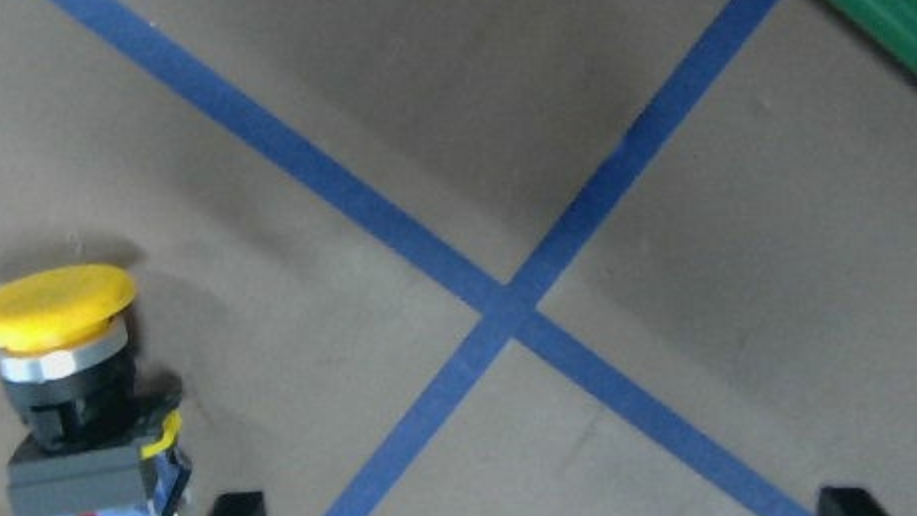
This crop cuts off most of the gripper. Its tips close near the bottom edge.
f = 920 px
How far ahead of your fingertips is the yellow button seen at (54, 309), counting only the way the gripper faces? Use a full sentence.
Along where the gripper points, the separation between its tips and the yellow button seen at (54, 309) is 0.057 m.
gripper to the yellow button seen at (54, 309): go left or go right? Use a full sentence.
To reach the yellow button seen at (54, 309), the hand has to go left.
